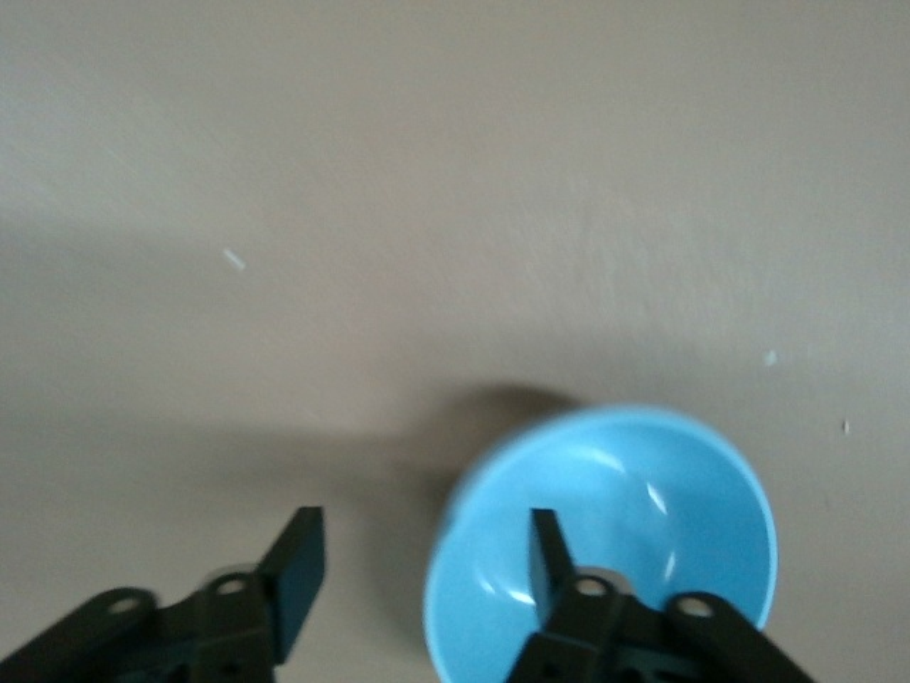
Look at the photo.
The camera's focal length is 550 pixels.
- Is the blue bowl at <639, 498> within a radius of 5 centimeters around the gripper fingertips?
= no
